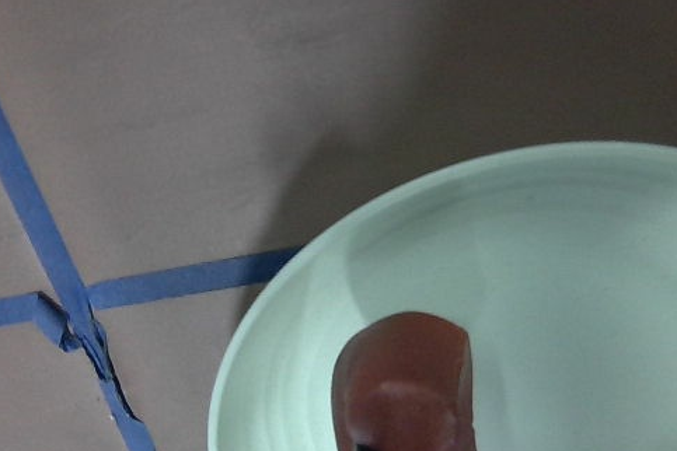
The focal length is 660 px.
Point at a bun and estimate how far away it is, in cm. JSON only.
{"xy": [407, 385], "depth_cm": 14.4}
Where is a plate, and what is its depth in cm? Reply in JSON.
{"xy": [600, 314], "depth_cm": 21.2}
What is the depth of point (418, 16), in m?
0.178
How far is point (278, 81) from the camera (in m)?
0.188
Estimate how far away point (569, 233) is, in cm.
19.8
